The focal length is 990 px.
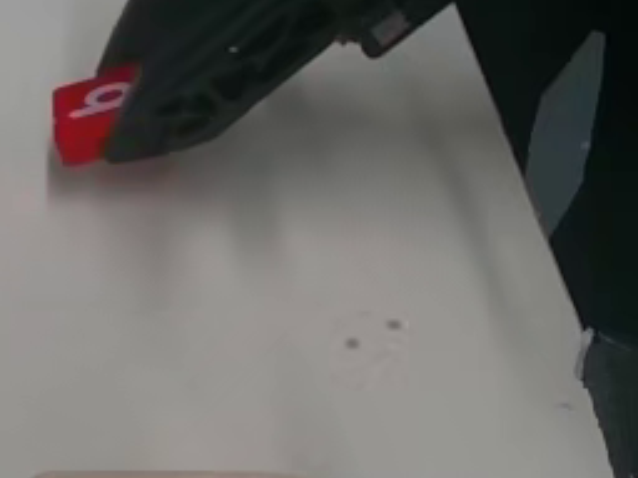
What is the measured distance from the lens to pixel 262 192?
0.291 m

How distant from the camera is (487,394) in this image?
236 mm

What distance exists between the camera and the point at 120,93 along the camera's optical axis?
27.1 centimetres

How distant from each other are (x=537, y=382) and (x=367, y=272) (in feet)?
0.174

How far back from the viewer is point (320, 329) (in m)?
0.249

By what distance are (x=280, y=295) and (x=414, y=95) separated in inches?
4.39

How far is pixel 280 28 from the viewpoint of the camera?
0.243m

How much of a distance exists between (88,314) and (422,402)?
85 millimetres

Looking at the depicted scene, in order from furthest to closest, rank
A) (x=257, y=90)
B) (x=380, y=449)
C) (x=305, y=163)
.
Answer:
(x=305, y=163), (x=257, y=90), (x=380, y=449)

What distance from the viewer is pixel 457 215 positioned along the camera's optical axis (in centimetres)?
29.0

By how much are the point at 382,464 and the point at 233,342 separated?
49 mm

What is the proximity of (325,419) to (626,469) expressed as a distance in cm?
13.3

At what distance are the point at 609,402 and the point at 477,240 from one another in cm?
18.1

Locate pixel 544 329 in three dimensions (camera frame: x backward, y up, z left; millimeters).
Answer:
(-256, -23, -55)

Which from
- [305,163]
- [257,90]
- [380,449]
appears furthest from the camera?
[305,163]

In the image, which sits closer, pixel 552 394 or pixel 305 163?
pixel 552 394

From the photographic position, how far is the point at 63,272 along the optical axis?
25.8 centimetres

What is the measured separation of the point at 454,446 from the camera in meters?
0.223

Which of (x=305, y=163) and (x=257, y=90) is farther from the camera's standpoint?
(x=305, y=163)

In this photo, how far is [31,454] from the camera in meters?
0.211

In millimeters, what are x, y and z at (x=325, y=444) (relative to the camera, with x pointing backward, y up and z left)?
(-220, -46, -1)

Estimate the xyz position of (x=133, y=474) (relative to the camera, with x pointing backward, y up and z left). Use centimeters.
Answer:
(-20.5, -5.1, 4.0)
